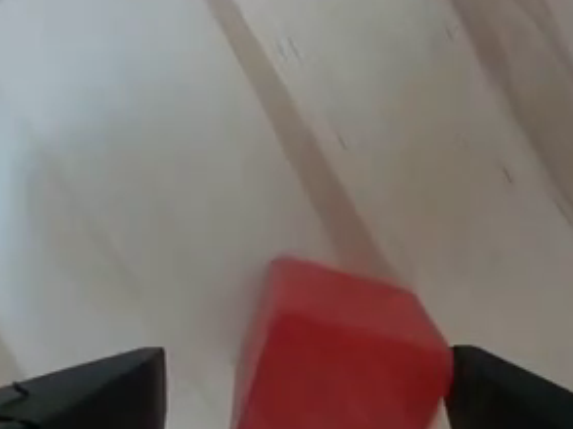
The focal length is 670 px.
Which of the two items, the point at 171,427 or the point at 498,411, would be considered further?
the point at 171,427

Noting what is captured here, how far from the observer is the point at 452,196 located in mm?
115

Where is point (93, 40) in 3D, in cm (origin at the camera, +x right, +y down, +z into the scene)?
(-3.1, -2.8, 10.7)

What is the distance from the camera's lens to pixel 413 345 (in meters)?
0.10

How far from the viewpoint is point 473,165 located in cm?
11.4

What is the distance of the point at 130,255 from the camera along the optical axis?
0.12m

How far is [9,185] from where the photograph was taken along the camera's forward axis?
112 mm

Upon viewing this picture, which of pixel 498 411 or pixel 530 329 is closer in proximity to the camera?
pixel 498 411

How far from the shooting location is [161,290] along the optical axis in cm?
11.7

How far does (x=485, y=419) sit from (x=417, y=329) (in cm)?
1.7

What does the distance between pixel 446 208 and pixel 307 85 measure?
32 millimetres

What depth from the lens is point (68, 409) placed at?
2.76 inches

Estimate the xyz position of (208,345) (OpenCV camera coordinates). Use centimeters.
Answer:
(-1.4, 2.4, 11.9)

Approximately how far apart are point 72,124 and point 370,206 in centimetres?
5.2

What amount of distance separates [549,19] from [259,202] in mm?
54

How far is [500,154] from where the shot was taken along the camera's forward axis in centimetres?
11.4
